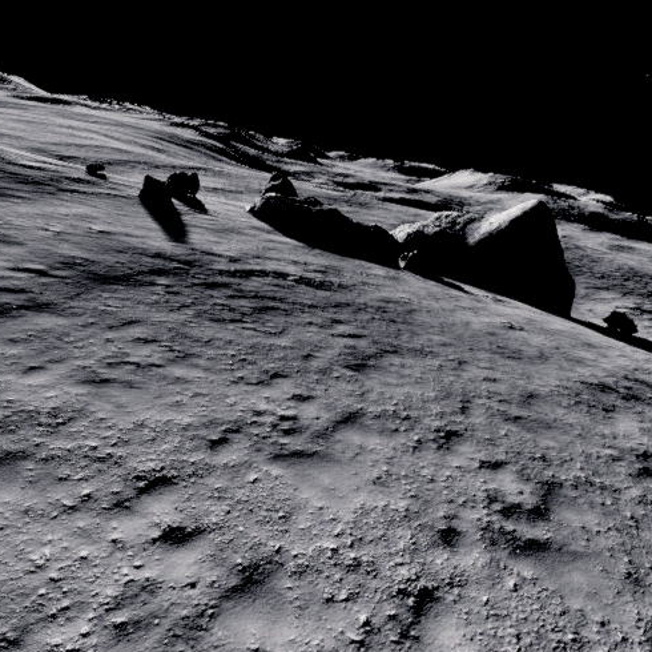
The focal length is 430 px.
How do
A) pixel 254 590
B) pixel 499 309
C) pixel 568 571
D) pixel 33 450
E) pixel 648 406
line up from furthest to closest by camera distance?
pixel 499 309, pixel 648 406, pixel 33 450, pixel 568 571, pixel 254 590

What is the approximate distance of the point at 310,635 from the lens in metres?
4.64

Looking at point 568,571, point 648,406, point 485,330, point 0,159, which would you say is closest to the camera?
point 568,571

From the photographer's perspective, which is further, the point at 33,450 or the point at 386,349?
the point at 386,349

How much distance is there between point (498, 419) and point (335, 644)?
676cm

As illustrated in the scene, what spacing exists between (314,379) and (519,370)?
6.86m

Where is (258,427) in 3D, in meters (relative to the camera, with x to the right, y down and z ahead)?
(-1.26, 1.96, 8.05)

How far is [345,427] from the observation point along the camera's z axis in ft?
28.0

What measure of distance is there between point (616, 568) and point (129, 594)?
7.00 metres

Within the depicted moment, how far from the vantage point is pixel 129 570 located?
16.5 feet

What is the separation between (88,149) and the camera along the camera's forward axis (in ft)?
259

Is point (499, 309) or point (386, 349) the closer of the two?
point (386, 349)

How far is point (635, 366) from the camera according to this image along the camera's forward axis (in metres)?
16.1

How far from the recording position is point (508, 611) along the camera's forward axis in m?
5.31

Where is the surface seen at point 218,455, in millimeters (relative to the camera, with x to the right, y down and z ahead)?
(-1790, 2208, 7148)

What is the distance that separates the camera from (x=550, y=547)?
21.2 feet

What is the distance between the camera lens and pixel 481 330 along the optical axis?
15623mm

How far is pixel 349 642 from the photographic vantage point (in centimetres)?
464

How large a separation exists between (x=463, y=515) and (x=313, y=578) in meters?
2.87

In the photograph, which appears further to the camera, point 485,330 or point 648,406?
point 485,330

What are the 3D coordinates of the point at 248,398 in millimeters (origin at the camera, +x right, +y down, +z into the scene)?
(-1606, 1542, 8893)

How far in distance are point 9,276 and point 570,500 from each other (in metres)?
14.8

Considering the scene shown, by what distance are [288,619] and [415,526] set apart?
2.49 metres
